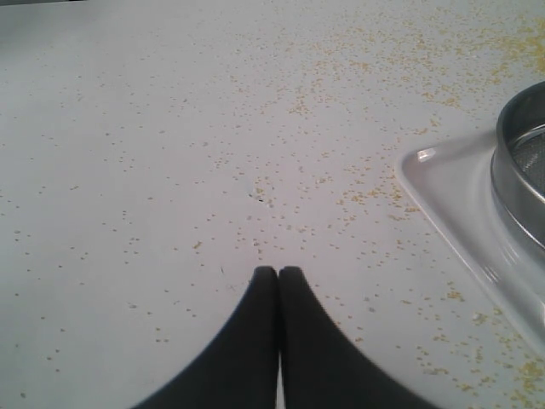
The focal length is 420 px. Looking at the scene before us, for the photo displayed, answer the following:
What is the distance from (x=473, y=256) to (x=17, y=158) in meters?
0.39

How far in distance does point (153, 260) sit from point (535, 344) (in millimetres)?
238

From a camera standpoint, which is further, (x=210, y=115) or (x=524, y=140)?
(x=210, y=115)

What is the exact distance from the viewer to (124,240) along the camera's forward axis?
30.9 cm

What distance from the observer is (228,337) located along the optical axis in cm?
8.0

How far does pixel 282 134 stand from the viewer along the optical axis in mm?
388

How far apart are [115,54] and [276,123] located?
0.861 feet

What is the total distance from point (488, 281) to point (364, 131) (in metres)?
0.17

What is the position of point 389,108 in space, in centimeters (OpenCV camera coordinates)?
(11.3, -7.4, 40.4)

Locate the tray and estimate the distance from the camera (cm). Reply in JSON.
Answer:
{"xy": [452, 196], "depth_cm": 31.4}

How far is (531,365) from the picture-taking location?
8.89 inches

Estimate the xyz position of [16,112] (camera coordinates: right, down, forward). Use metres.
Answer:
(-0.270, -0.078, 0.449)

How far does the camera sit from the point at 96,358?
0.811ft

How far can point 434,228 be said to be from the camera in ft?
0.97

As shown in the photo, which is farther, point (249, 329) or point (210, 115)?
point (210, 115)

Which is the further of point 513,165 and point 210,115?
point 210,115

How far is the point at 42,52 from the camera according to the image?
0.55 meters

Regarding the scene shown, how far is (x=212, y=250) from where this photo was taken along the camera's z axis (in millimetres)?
296
